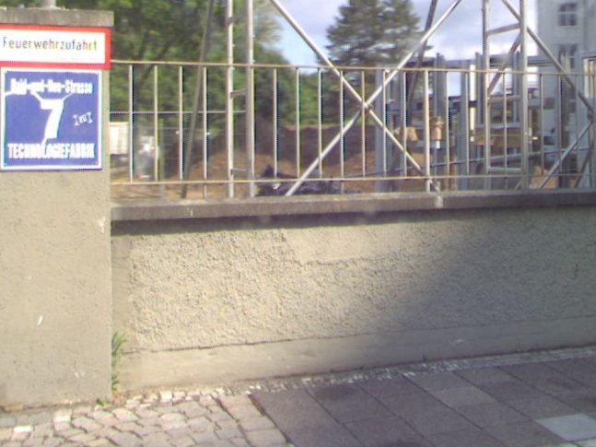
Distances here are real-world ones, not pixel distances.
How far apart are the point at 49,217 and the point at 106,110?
2.22 ft

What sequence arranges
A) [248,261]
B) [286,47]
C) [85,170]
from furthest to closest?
[286,47] → [248,261] → [85,170]

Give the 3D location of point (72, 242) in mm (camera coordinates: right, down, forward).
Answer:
(-1200, 90, 4933)

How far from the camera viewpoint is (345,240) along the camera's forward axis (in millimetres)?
5483

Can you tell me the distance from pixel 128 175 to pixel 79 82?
579 mm

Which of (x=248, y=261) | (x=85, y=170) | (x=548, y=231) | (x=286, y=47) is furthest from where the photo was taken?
(x=286, y=47)

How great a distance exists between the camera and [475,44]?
663cm

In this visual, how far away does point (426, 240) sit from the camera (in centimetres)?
562

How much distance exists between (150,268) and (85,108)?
3.06ft

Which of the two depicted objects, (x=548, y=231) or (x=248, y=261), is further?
(x=548, y=231)

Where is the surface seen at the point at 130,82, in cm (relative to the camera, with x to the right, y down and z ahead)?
(-95, -78, 517)

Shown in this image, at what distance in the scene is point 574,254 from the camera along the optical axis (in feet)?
19.5

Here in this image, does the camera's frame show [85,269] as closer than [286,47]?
Yes

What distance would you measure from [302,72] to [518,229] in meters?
1.87

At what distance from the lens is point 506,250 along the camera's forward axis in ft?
19.1

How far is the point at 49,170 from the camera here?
4.86 metres

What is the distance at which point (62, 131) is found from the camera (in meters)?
4.89

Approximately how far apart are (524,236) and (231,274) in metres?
1.94

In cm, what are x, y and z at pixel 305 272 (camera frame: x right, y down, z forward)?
(5, 27, 540)

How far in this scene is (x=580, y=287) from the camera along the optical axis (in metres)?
5.97

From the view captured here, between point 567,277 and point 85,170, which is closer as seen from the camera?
point 85,170

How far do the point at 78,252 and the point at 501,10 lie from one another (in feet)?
11.0

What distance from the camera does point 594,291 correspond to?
6015 mm
